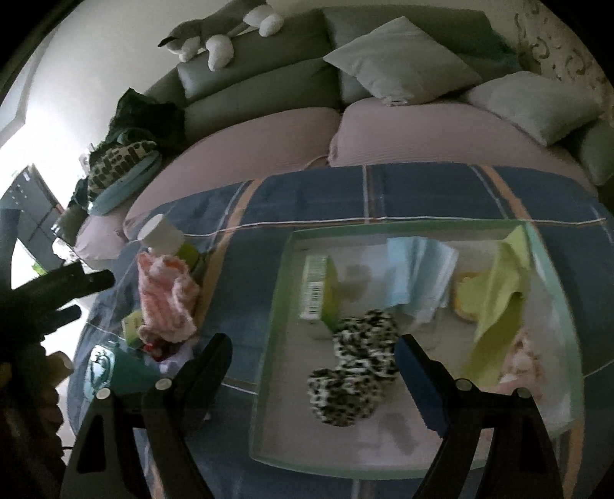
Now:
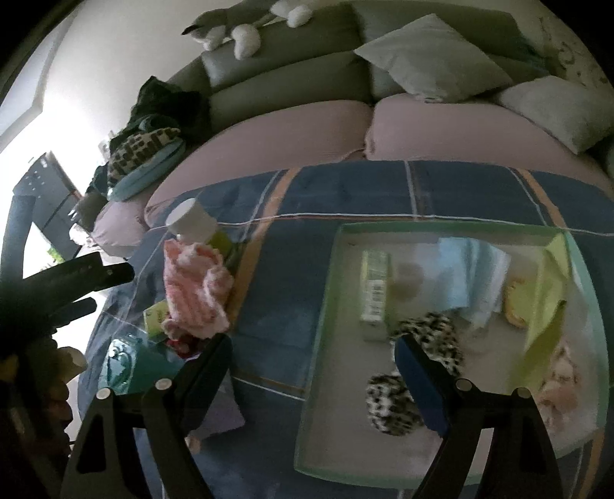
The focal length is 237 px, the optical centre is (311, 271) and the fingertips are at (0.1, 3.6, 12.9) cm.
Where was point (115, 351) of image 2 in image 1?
[97, 356]
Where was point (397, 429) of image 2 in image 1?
[339, 420]
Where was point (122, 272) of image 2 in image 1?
[103, 280]
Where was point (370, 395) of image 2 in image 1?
[310, 387]
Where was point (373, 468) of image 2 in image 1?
[324, 458]
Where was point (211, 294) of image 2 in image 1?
[179, 302]
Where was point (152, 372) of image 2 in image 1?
[133, 375]
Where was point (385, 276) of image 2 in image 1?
[324, 278]
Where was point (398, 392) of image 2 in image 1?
[336, 384]
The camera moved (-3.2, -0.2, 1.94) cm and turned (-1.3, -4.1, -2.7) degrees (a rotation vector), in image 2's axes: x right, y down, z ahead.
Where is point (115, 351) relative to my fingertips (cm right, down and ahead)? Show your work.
In image 1: (97, 356)
Lens distortion: too large to triangulate
Depth by eye: about 16.8 cm
Right of the camera: about -19.9 cm
Down from the camera: about 8.2 cm
Offset = (right, down, depth) - fingertips = (-19.9, 8.2, 16.8) - (0.1, 3.6, 12.9) = (-20.0, 4.6, 3.9) cm
Is that point where the fingertips would close? no
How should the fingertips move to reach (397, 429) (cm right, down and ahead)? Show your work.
In image 1: (339, 420)
Lens distortion: too large to triangulate
Depth by eye: about 12.0 cm
Right of the camera: about 5.6 cm
Down from the camera: about 10.2 cm
Offset = (right, down, depth) - fingertips = (5.6, 10.2, 12.0) - (0.1, 3.6, 12.9) = (5.5, 6.6, -0.9) cm
Is that point where the fingertips would close? no
